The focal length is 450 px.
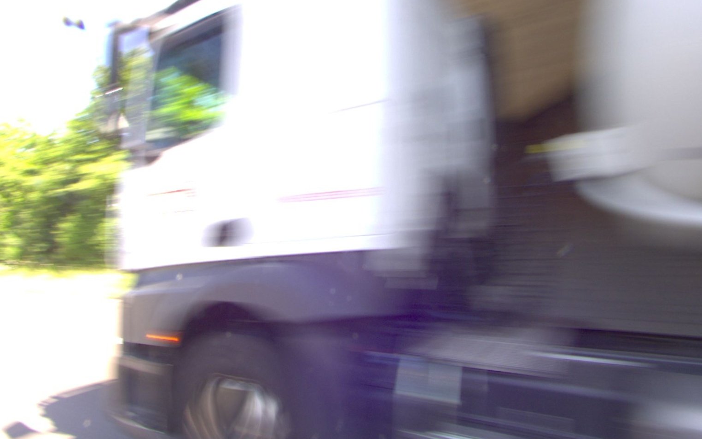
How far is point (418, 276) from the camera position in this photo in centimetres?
191

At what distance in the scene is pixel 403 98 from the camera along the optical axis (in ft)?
6.82

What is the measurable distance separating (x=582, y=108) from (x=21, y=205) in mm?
31994

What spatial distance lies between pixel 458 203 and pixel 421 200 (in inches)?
6.2

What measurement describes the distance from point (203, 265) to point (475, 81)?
177 cm

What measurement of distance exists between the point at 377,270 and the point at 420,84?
0.81 meters

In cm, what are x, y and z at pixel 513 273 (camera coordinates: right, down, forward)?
(63, 21, 182)

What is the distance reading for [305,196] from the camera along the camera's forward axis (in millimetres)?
2299

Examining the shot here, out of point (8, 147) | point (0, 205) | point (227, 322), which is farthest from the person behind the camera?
point (8, 147)

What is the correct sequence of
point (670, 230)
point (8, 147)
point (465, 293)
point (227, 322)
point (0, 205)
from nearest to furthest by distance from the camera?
point (465, 293)
point (227, 322)
point (670, 230)
point (0, 205)
point (8, 147)

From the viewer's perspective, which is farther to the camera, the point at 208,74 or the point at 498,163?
the point at 208,74

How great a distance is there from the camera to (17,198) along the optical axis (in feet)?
92.8

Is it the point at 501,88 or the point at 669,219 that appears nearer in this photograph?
the point at 501,88

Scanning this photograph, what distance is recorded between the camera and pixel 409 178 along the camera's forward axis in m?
2.06

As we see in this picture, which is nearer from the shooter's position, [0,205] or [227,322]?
[227,322]

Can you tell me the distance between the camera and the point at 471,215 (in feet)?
6.35

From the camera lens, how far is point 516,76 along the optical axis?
1.87m

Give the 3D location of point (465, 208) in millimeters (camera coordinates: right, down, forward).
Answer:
(477, -42, 1946)

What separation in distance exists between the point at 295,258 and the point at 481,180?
98 cm

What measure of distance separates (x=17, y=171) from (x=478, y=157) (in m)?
30.4

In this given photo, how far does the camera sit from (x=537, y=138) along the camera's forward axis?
1.85 meters

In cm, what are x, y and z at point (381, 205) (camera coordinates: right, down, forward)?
(14, -6, 212)

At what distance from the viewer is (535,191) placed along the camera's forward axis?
1834 millimetres
